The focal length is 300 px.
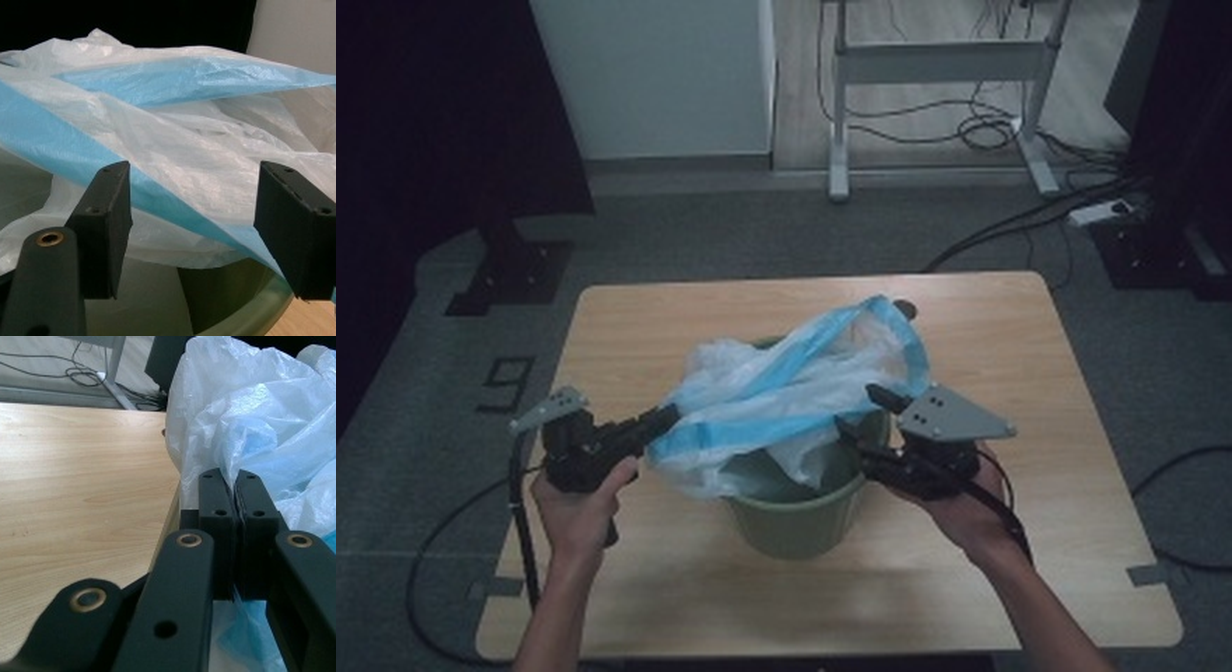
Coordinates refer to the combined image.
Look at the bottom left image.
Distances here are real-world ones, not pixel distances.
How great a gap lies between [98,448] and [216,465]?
0.357 m

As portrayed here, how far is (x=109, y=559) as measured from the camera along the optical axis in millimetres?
319

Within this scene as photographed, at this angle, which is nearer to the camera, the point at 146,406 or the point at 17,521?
the point at 17,521

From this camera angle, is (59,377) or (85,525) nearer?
(85,525)

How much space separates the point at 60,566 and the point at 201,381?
8.53 inches

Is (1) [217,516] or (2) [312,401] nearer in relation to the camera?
(1) [217,516]

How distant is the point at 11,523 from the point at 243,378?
261 mm

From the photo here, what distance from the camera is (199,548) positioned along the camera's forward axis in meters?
0.073

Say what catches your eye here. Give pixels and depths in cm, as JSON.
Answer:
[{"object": "bag", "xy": [276, 420], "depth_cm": 12.7}]

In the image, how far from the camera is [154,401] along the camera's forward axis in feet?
7.163

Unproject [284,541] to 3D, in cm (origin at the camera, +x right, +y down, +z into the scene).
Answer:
(2.9, 0.9, 7.3)

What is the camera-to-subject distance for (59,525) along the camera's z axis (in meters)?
0.329

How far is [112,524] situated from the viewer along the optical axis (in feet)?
1.162

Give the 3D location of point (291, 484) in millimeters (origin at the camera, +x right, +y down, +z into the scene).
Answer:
(53, -8, 125)

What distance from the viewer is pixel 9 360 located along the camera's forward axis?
1.888m

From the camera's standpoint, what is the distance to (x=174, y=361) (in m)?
1.873

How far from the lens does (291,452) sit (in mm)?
124

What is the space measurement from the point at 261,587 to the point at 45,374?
2.140 m
